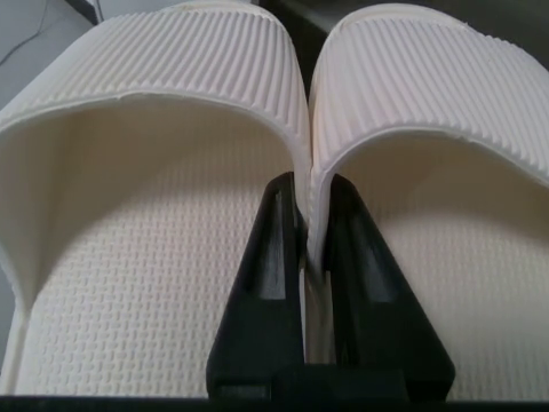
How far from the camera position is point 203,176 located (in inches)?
8.70

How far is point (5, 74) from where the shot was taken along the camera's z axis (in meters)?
1.091

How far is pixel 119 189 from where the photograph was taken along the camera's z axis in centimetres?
21.2

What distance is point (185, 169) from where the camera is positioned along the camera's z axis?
22.1cm

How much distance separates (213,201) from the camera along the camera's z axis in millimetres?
219

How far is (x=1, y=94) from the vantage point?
1.045m

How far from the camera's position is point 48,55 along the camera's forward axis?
114.3cm

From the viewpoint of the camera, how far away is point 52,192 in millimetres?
170

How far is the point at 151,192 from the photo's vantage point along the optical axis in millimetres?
222
